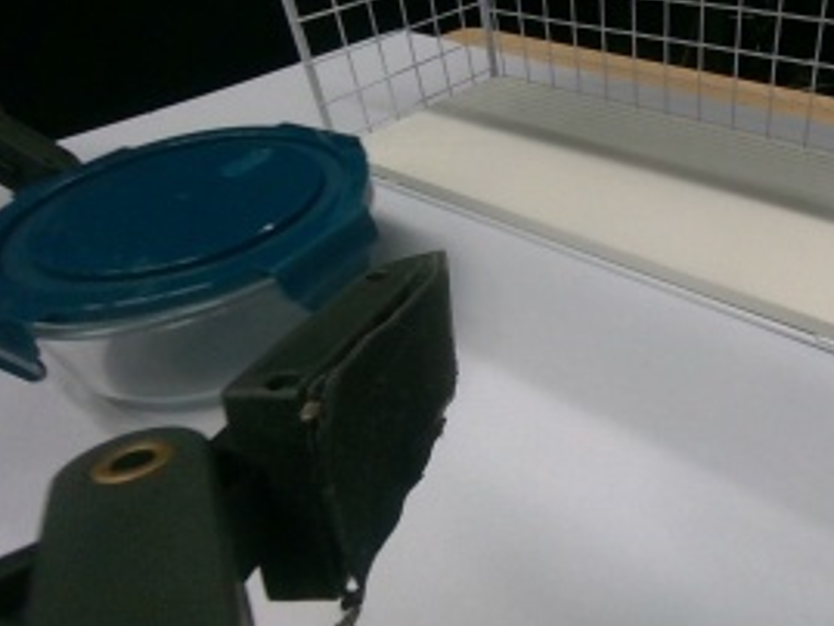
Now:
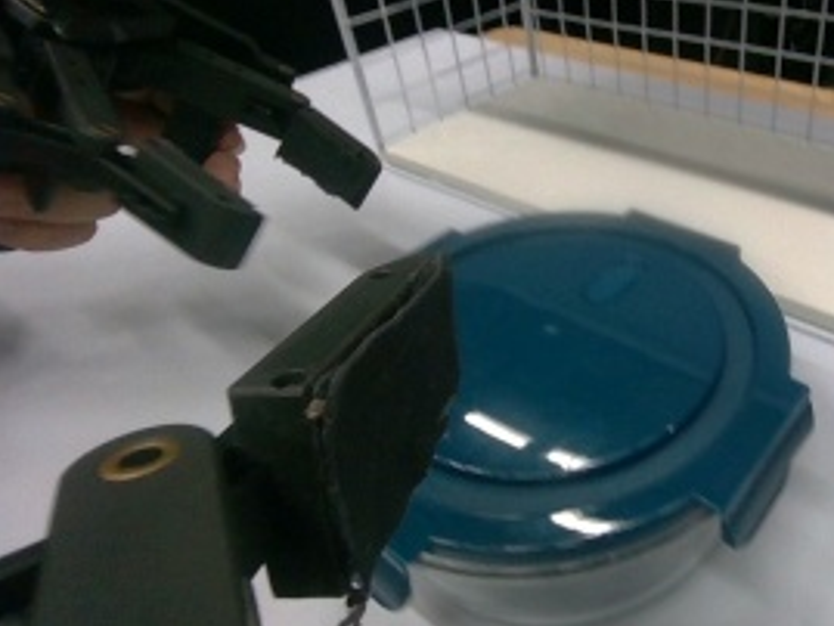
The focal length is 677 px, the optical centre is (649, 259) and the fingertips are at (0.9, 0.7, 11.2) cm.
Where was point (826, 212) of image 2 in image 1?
[783, 208]
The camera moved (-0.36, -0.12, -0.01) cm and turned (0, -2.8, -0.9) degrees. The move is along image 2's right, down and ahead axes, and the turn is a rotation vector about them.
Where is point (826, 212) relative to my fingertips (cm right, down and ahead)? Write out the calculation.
In image 1: (783, 208)
Lens distortion: small
With the camera's turn undone = (783, 208) rotated by (0, 2.8, 0.9) degrees = (819, 210)
Disparity in x = 819 - 826 = -7 px, too small to triangulate
Depth by eye ≈ 36.5 cm
Right of the camera = (x - centre x) * depth / focal length = (826 - 649) * 36.5 / 677 = 9.5 cm
Down from the camera = (y - centre y) * depth / focal length = (212 - 259) * 36.5 / 677 = -2.5 cm
Offset = (right, down, depth) - fingertips = (9.5, -2.5, 36.5) - (0.9, 0.7, 11.2) = (8.6, -3.2, 25.3) cm
Between the fingers? no
